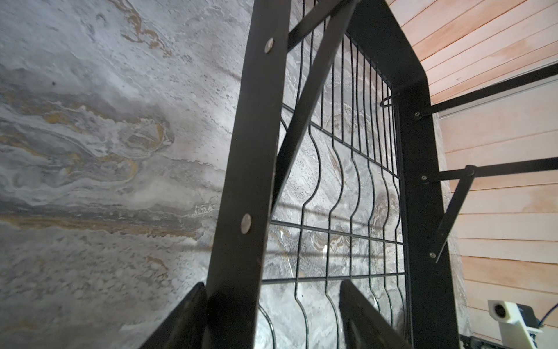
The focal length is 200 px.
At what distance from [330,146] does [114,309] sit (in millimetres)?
227

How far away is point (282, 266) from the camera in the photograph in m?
0.169

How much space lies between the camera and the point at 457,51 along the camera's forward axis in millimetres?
467

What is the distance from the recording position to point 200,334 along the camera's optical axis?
0.266ft

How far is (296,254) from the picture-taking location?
0.592 feet

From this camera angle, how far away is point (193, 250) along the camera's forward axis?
0.128m

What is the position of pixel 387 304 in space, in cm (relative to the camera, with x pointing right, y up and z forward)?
(15.8, -16.2, 27.1)

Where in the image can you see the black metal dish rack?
(247, 181)

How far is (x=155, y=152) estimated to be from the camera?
122 mm

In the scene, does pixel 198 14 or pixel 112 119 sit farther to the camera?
pixel 198 14

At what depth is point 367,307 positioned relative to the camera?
73mm

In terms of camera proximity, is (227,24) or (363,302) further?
(227,24)

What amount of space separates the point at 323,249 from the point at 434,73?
608 mm

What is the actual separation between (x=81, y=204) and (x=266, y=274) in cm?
12.4

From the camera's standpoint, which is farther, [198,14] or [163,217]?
[198,14]

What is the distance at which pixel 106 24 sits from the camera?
0.116m

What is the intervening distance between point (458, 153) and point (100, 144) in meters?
0.893

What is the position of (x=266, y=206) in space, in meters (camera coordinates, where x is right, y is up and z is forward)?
(-0.003, -0.010, 0.080)
